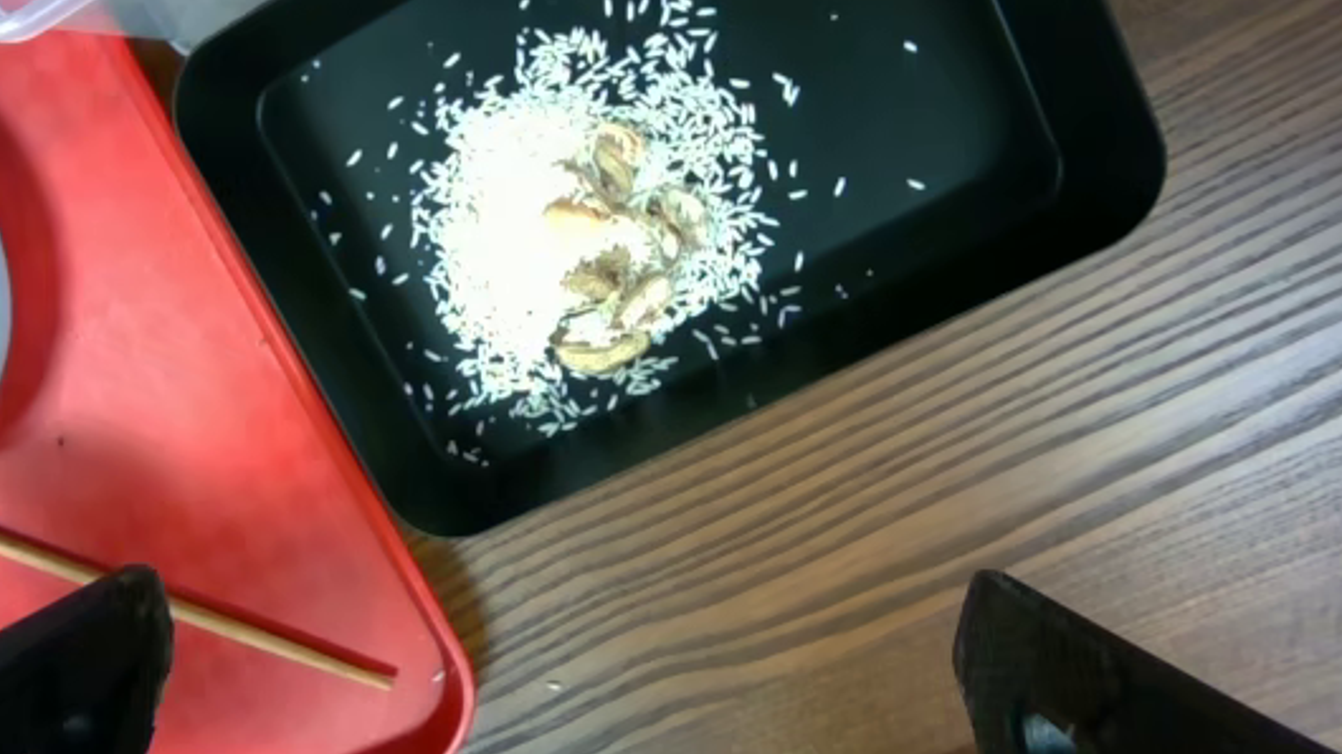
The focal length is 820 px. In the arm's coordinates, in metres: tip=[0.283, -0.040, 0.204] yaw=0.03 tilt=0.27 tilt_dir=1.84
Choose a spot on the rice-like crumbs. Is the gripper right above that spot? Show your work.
Rice-like crumbs: pixel (570, 234)
Spot straight below the gripper: (601, 307)
Error right in the picture ≈ -0.011 m
Error up in the picture ≈ 0.026 m
Picture right, in the arm's axes = (cos(yaw), sin(yaw)) = (cos(0.03), sin(0.03)) = (1.000, 0.030)
Picture up, in the arm's axes = (-sin(yaw), cos(yaw)) = (-0.030, 1.000)
Move = error right × picture right + error up × picture up = -0.011 × (1.000, 0.030) + 0.026 × (-0.030, 1.000) = (-0.012, 0.026) m
Goal = tip + move = (0.283, -0.040) + (-0.012, 0.026) = (0.271, -0.014) m
Length of the move = √((-0.012)² + 0.026²) = 0.029 m
Lined up (within 0.02 m)? 0.029 ≥ 0.02, so no
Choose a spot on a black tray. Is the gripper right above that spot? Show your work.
Black tray: pixel (976, 82)
Spot straight below the gripper: (601, 307)
Error right in the picture ≈ 0.125 m
Error up in the picture ≈ 0.079 m
Picture right, in the arm's axes = (cos(yaw), sin(yaw)) = (cos(0.03), sin(0.03)) = (1.000, 0.030)
Picture up, in the arm's axes = (-sin(yaw), cos(yaw)) = (-0.030, 1.000)
Move = error right × picture right + error up × picture up = 0.125 × (1.000, 0.030) + 0.079 × (-0.030, 1.000) = (0.123, 0.083) m
Goal = tip + move = (0.283, -0.040) + (0.123, 0.083) = (0.406, 0.043) m
Length of the move = √(0.123² + 0.083²) = 0.148 m
Lined up (within 0.02 m)? 0.148 ≥ 0.02, so no
